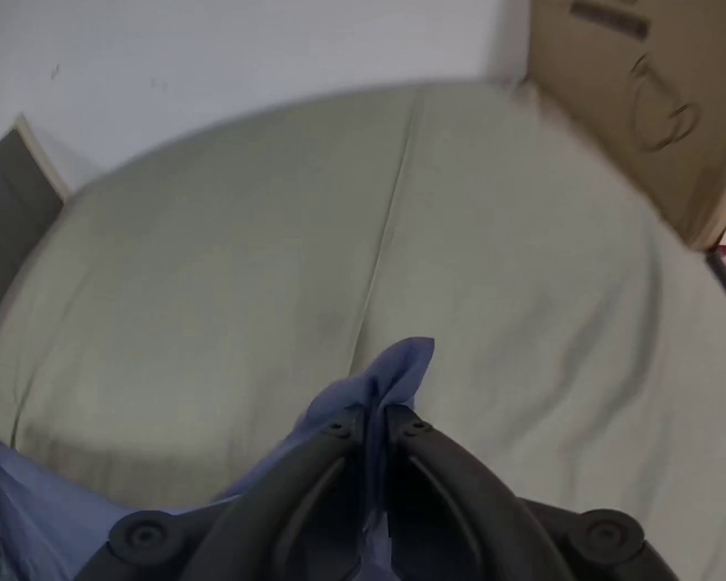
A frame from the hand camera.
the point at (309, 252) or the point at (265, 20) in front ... point at (309, 252)
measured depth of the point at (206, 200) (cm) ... 44
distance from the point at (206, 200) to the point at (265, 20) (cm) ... 46
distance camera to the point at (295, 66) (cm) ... 60
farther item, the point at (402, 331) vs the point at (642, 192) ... point at (642, 192)
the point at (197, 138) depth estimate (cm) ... 65
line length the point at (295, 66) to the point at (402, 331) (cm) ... 69
